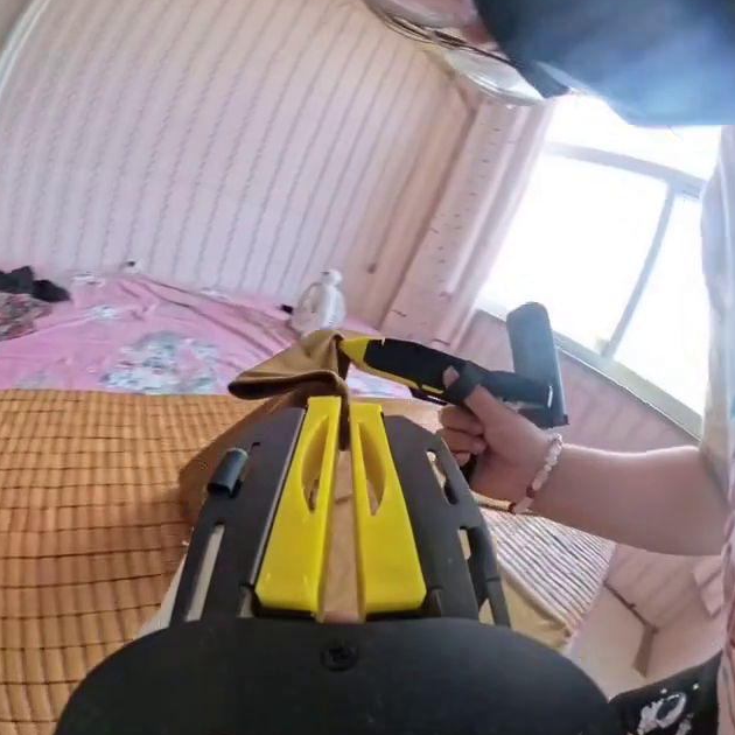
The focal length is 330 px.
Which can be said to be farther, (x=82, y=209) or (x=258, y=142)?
(x=258, y=142)

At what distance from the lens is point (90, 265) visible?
43.11 inches

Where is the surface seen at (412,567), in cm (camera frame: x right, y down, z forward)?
(1.0, 4.3, 6.2)

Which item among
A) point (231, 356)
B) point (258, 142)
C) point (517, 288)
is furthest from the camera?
point (517, 288)

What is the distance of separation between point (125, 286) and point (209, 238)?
47.6cm

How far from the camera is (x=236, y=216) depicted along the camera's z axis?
142.4cm

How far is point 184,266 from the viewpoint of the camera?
4.534 feet

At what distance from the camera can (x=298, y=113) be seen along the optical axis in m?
1.332

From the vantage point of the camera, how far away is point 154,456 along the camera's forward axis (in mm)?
447

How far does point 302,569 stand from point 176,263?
1.652 m

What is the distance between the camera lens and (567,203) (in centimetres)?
163.1

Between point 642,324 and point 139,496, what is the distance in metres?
1.990

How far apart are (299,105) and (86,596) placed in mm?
1887

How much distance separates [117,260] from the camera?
117.0 cm

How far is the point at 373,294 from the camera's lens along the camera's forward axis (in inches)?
83.83

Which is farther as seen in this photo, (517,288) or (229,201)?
(517,288)

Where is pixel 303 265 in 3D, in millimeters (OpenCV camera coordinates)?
(-346, -568, 1760)

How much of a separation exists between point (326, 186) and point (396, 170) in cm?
47.7

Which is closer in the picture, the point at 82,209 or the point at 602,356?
the point at 82,209

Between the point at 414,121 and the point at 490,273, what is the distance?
1.042 metres

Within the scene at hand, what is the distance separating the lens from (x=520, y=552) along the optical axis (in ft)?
1.871

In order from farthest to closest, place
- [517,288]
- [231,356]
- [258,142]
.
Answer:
[517,288]
[258,142]
[231,356]

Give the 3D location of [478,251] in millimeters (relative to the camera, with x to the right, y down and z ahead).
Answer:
(665, -698, 1852)
